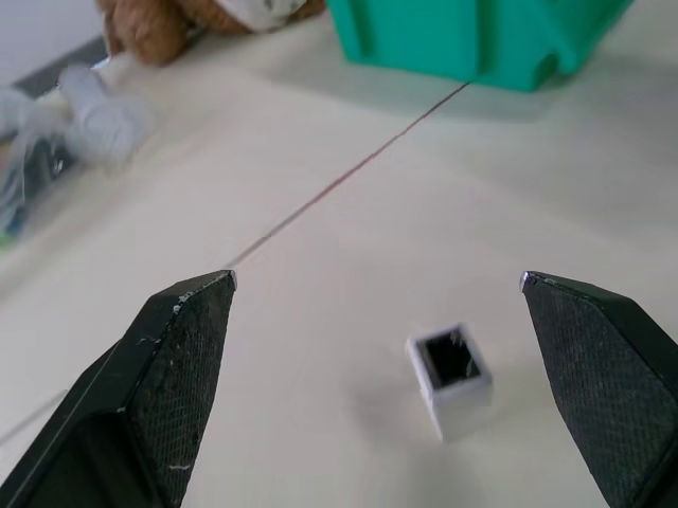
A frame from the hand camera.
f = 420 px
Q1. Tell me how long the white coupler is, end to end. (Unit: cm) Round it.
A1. 3

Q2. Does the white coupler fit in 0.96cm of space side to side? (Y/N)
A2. N

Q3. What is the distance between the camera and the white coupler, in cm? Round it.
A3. 12

